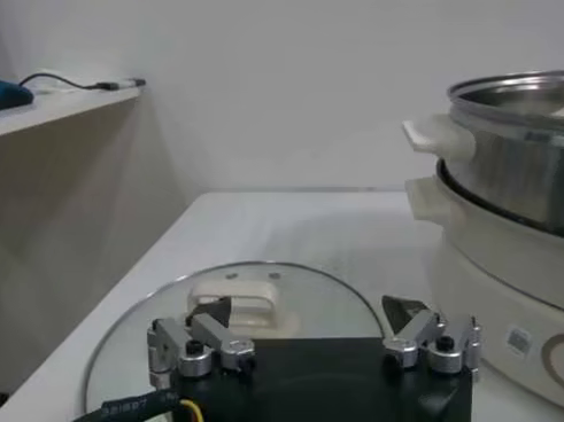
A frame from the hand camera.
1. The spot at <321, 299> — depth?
Roughly 41.1 centimetres.
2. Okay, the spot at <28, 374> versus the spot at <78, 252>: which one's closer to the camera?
Closer: the spot at <78, 252>
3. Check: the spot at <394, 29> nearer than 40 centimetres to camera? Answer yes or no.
No.
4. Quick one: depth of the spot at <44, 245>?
Its depth is about 88.1 centimetres.
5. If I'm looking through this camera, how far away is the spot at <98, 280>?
Somewhere near 89.8 centimetres.
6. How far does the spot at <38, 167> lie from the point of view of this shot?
About 79.7 centimetres from the camera.
